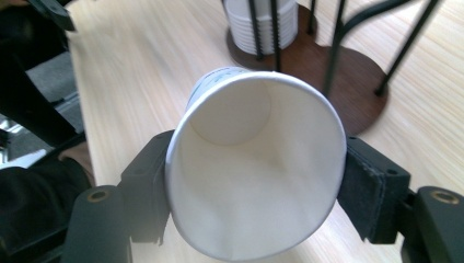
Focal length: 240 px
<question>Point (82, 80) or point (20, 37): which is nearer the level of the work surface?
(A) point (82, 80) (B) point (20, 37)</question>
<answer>(A)</answer>
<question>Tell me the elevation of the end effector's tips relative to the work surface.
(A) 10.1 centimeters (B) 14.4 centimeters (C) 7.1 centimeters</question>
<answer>(A)</answer>
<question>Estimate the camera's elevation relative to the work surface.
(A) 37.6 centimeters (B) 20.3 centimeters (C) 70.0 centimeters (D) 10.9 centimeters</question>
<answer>(B)</answer>
